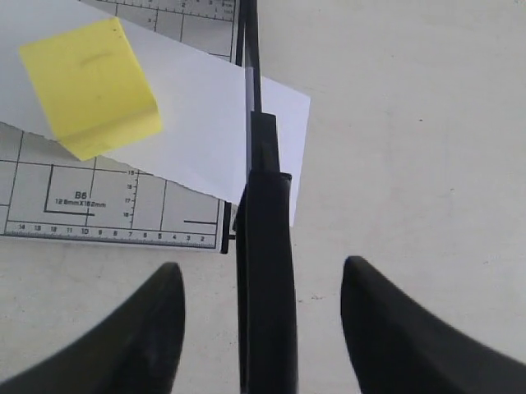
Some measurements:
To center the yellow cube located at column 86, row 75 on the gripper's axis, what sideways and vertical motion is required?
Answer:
left: 10.3 centimetres, then up: 4.7 centimetres
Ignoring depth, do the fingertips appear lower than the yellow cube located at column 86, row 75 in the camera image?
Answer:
yes
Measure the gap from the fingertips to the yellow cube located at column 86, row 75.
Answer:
roughly 18.6 centimetres
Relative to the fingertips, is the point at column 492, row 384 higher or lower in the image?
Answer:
lower
